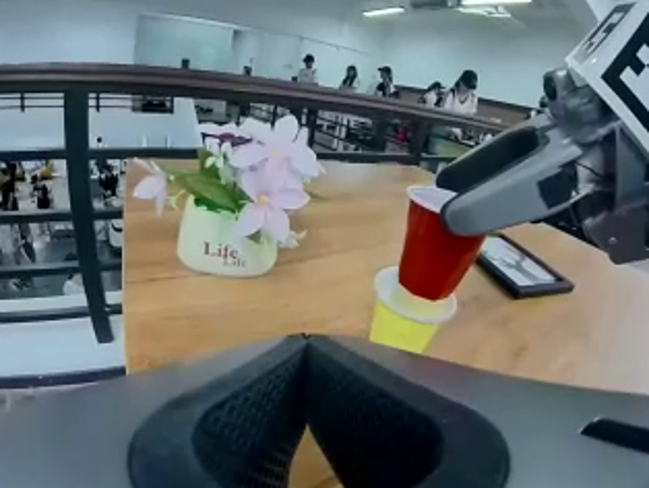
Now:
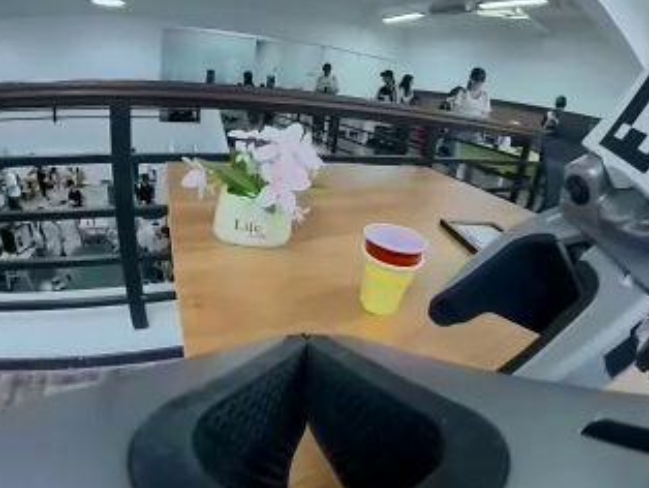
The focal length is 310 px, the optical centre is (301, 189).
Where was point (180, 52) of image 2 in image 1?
[155, 40]
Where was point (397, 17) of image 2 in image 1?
[378, 11]
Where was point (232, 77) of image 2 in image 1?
[208, 66]
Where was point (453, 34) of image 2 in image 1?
[434, 30]
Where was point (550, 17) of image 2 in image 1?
[532, 16]
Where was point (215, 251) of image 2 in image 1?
[180, 282]
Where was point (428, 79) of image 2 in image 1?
[408, 74]
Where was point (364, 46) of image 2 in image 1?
[344, 39]
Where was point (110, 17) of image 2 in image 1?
[83, 2]
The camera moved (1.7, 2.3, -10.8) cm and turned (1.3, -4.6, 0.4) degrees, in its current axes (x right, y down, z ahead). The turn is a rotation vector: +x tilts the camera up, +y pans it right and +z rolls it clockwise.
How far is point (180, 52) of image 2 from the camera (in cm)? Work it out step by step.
In image 1: (155, 40)
Lens distortion: too large to triangulate
Depth ≈ 555.0 cm
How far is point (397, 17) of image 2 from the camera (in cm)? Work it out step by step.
In image 1: (378, 11)
Lens distortion: too large to triangulate
Depth ≈ 585.9 cm
